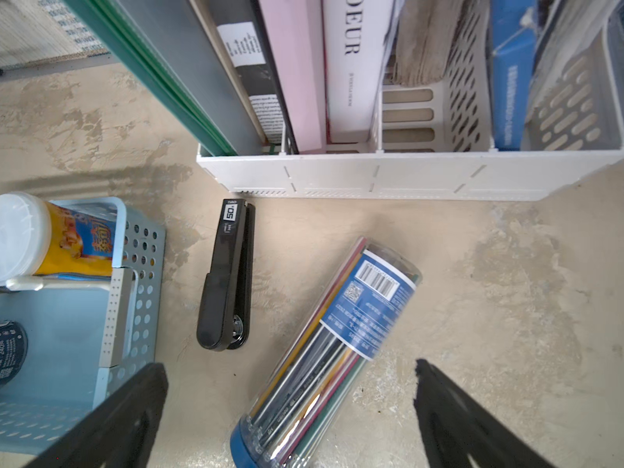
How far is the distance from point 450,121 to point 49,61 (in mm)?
641

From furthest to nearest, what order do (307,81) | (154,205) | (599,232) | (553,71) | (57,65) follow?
(57,65), (154,205), (599,232), (553,71), (307,81)

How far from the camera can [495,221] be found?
287 mm

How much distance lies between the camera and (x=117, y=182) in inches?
13.57

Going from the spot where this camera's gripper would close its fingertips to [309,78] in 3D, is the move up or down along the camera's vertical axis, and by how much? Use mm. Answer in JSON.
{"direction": "up", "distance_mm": 138}

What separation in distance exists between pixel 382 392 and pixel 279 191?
21.9cm

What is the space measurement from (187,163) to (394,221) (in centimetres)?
27.0

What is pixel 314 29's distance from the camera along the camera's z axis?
147 mm

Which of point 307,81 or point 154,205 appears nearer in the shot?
point 307,81

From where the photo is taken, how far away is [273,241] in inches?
12.03

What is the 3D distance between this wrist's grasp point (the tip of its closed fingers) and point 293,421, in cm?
15.3

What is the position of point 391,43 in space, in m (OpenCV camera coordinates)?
(0.055, -0.126, 0.191)

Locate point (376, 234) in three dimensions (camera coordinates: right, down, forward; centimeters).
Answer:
(6.9, 0.1, 29.5)

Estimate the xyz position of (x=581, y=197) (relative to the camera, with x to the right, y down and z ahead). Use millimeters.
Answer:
(264, -33, 284)

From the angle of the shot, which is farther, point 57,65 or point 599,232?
point 57,65

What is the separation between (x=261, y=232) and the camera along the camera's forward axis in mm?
309

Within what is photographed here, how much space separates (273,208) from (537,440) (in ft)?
1.039

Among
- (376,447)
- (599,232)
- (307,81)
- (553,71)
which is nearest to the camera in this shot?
(307,81)

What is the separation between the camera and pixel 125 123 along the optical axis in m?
0.364

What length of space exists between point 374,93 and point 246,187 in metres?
0.156

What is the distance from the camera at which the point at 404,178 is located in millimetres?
249

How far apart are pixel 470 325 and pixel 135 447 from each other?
0.283 meters

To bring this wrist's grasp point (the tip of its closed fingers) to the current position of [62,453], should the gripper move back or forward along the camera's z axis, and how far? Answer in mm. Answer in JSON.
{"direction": "back", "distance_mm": 41}

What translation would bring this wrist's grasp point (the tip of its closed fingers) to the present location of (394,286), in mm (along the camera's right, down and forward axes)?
(74, -10, 126)

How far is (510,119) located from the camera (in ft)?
0.600

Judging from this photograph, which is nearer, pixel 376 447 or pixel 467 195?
pixel 376 447

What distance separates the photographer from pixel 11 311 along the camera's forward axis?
319 mm
